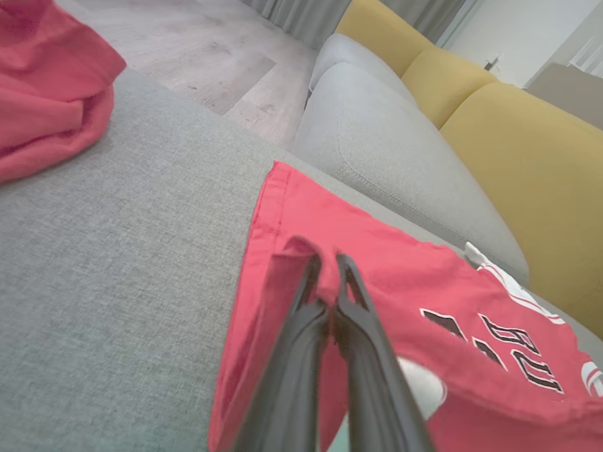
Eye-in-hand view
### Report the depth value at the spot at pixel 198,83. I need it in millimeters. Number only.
1256

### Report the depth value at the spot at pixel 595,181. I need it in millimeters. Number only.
651

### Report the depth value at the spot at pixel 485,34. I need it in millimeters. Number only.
2174

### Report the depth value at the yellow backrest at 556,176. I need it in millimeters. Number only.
753

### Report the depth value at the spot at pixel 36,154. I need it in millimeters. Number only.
159

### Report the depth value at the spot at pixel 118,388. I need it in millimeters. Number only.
115

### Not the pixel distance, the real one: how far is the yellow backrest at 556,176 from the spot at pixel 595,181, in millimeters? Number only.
107

